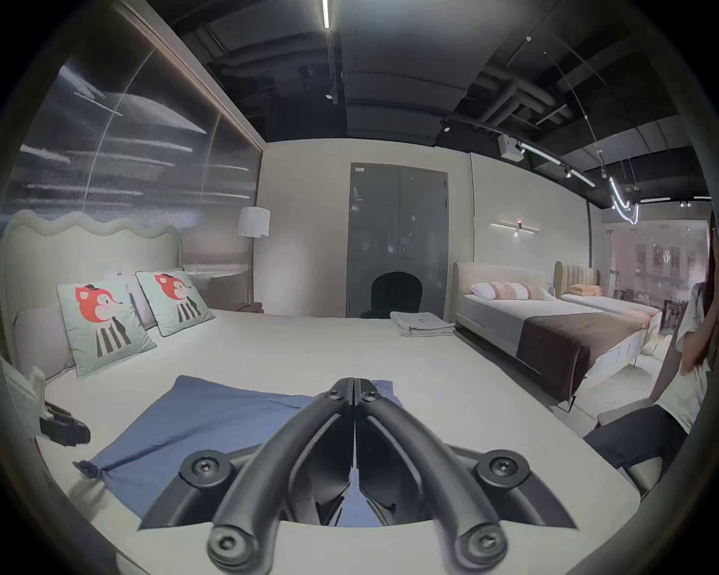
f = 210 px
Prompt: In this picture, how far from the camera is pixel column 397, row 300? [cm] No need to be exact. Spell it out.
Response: One hundred ninety-six centimetres

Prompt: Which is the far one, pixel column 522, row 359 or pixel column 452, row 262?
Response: Pixel column 452, row 262

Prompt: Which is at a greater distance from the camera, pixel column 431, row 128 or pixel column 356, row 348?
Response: Pixel column 431, row 128

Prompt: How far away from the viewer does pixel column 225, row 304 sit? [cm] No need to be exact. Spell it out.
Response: Two hundred fifteen centimetres

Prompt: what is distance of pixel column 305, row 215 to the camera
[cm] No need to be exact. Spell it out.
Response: Two hundred seventy-eight centimetres

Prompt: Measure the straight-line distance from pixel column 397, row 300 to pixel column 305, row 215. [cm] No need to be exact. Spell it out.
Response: One hundred seventy-seven centimetres

